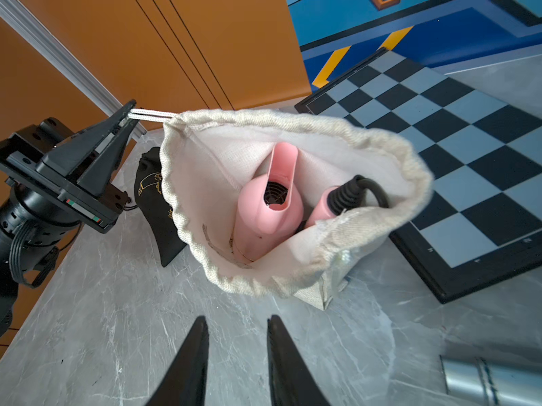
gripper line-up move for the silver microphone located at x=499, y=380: 18.0 centimetres to the right and 8.6 centimetres down
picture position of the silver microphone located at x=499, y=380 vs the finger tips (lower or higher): lower
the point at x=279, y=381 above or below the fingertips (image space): below
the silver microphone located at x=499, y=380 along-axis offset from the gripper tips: 2.7 centimetres
